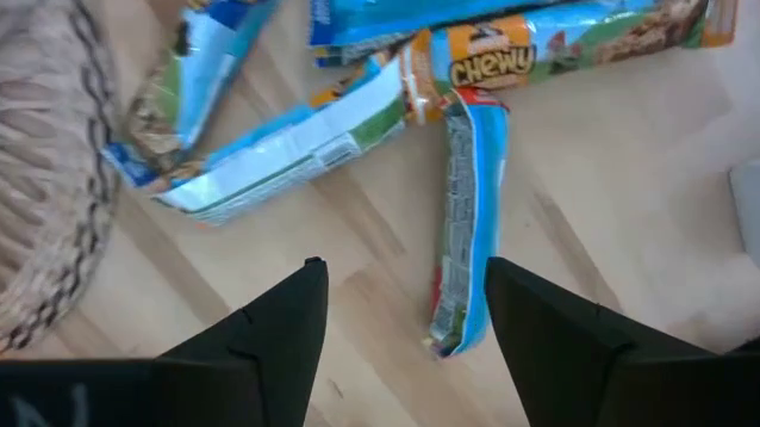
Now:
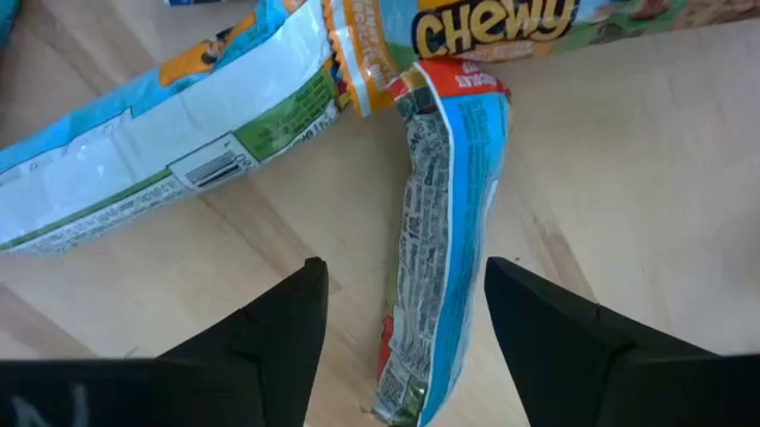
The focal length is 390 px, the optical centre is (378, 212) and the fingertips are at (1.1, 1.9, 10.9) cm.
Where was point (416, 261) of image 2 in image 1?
[457, 211]
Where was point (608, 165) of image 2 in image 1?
[579, 154]
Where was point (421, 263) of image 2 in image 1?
[460, 211]
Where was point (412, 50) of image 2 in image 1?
[449, 82]
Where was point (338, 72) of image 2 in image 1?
[407, 98]
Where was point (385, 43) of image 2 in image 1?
[433, 81]
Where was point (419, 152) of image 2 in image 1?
[455, 138]
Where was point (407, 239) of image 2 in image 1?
[451, 196]
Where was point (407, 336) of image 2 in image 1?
[453, 276]
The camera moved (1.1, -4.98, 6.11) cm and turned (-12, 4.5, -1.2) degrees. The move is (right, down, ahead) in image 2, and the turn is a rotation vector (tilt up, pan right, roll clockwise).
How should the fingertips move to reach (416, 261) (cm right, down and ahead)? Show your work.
In image 1: (457, 211)
Lens distortion: small
With the camera's turn undone = (457, 211) rotated by (12, -4.5, 1.2) degrees = (428, 130)
Parallax in y = 130 − 261 = -131 px
Pixels from centre = 130 − 212 = -82 px
Depth = (focal length × move down − pixels from centre × move ahead) ÷ parallax = (390 × (-4.98) − (-82) × 6.11) ÷ (-131) = (-1942.2 − (-501.02)) ÷ (-131) = -1441.18 ÷ (-131) = 11.0 cm
Right of the camera = (x − centre x) × depth ÷ focal length = (416 − 378) × 11.0 ÷ 390 = 1.1 cm
Down from the camera = (y − centre y) × depth ÷ focal length = (261 − 212) × 11.0 ÷ 390 = 1.4 cm
From the fingertips = (right, down, depth) − fingertips = (1.1, 1.4, 11.0) − (1.1, 1.9, 10.9) = (0.0, -0.5, 0.1) cm
Between the fingers? yes
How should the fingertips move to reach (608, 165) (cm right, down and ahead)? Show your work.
In image 1: (579, 154)
Lens distortion: small
With the camera's turn undone = (579, 154) rotated by (12, -4.5, 1.2) degrees = (553, 75)
Parallax in y = 75 − 165 = -90 px
Pixels from centre = 75 − 212 = -137 px
Depth = (focal length × move down − pixels from centre × move ahead) ÷ parallax = (390 × (-4.98) − (-137) × 6.11) ÷ (-90) = (-1942.2 − (-837.07)) ÷ (-90) = -1105.13 ÷ (-90) = 12.3 cm
Right of the camera = (x − centre x) × depth ÷ focal length = (608 − 378) × 12.3 ÷ 390 = 7.3 cm
Down from the camera = (y − centre y) × depth ÷ focal length = (165 − 212) × 12.3 ÷ 390 = -1.5 cm
From the fingertips = (right, down, depth) − fingertips = (7.3, -1.5, 12.3) − (1.1, 1.9, 10.9) = (6.2, -3.4, 1.4) cm
Between the fingers? no
